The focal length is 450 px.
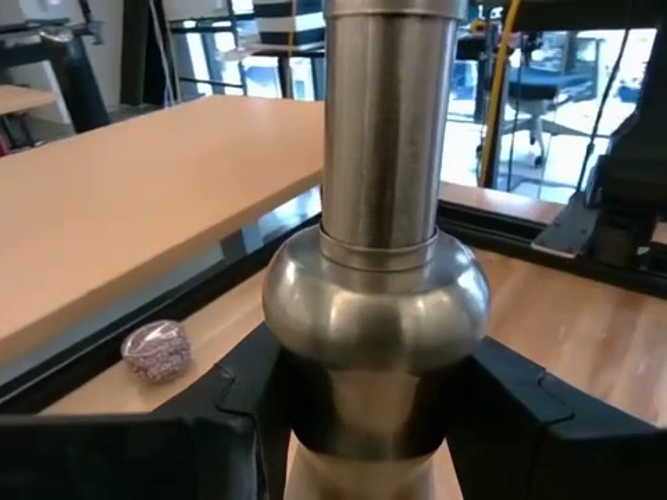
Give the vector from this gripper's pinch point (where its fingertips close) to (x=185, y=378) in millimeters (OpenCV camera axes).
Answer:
(-158, 113, 347)

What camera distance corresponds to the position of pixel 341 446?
81 millimetres

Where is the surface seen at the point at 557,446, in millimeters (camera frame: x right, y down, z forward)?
(27, 24, 55)

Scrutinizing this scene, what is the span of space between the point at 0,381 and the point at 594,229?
0.614 m

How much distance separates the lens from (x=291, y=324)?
0.241ft

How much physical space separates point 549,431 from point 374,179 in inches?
1.58

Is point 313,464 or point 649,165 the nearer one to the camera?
point 313,464

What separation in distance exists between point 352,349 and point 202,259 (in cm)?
56.8

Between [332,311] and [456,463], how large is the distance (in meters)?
0.041

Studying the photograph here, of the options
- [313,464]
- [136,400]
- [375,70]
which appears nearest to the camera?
[375,70]

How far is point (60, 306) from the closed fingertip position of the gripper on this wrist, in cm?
45.3

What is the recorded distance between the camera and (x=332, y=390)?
7.5 centimetres

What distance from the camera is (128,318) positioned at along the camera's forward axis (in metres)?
0.499

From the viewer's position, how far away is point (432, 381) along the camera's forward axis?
2.88 inches

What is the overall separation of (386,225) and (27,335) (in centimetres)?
48.5

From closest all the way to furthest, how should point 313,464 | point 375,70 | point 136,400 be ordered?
point 375,70, point 313,464, point 136,400

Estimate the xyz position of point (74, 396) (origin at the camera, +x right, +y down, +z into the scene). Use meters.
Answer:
(-0.260, 0.147, 0.434)

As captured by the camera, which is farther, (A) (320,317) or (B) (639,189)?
(B) (639,189)

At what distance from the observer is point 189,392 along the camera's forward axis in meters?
0.065

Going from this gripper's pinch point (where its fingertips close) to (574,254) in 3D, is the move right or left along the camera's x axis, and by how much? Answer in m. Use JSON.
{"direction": "right", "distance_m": 0.258}

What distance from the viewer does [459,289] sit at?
0.073m

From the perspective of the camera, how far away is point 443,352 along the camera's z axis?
7.0 cm

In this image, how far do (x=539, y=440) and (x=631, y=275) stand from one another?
53.1cm

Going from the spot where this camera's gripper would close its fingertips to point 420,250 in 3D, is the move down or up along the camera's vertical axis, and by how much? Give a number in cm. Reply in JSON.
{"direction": "up", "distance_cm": 2.0}

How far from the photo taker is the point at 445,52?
2.43 inches

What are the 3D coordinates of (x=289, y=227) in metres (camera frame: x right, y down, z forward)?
(-0.068, -0.035, 0.691)
